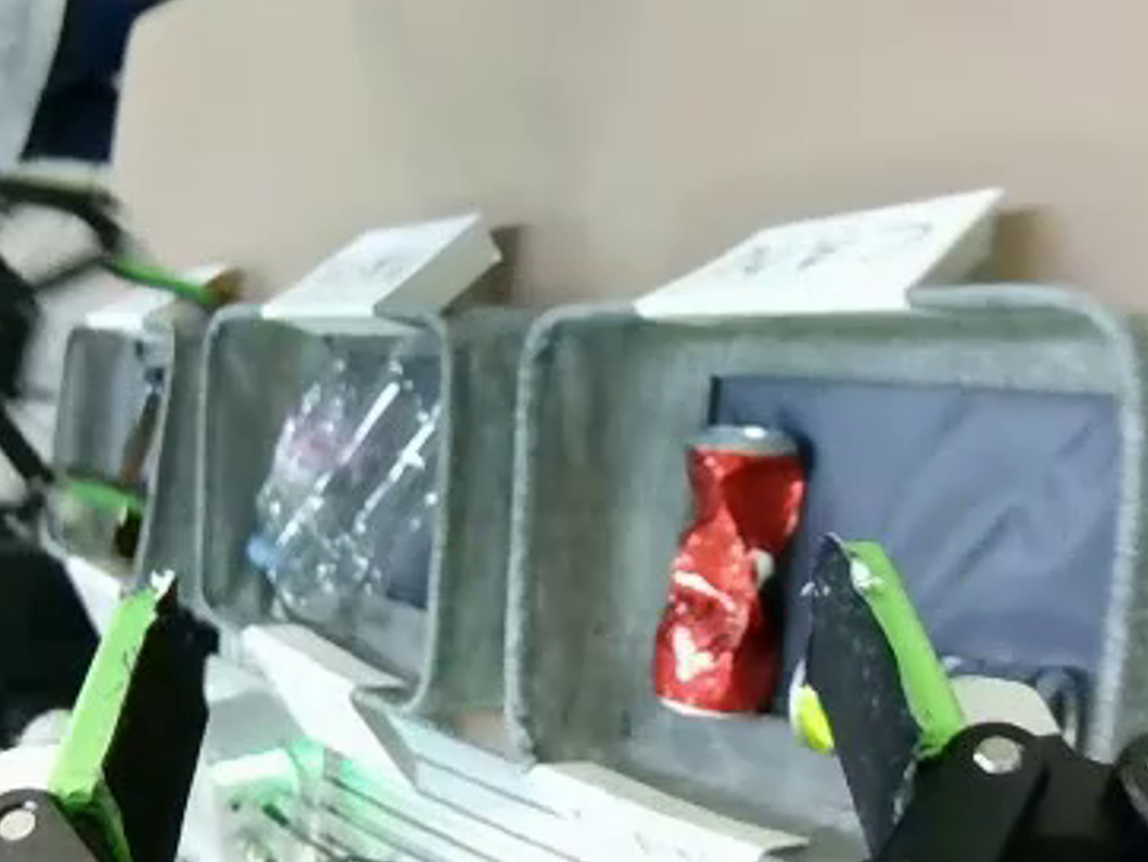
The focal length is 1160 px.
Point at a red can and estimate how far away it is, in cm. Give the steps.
Position in the image: (724, 578)
Opposite edges: (669, 565), (779, 581)
Size in pixels = sqrt((779 - 669)**2 + (581 - 565)**2) = 111 px
Actual size ~ 5.1 cm
Distance from the camera = focal length * actual size / size in pixels = 1160 * 5.1 / 111 = 53.3 cm
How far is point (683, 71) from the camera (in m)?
0.61
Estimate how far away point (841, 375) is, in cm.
50.3
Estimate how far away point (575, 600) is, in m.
0.55
